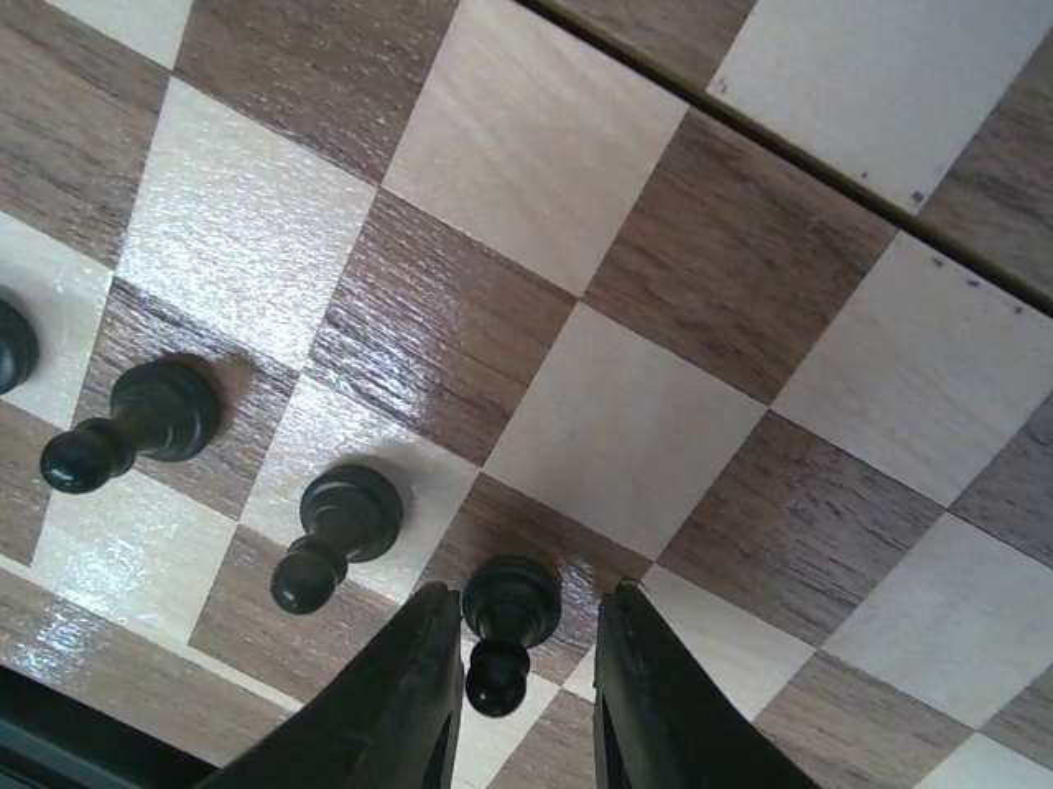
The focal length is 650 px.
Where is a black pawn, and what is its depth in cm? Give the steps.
Pixel: (510, 600)
Endpoints: (511, 558), (511, 712)
Apparent size = 712 - 558 = 154 px
Real size ≈ 2.3 cm
Distance = focal length × real size / apparent size = 650 × 2.3 / 154 = 9.7 cm
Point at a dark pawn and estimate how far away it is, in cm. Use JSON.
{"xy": [349, 508], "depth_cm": 9.4}
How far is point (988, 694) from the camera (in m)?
0.102
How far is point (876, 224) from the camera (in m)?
0.081
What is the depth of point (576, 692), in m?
0.111
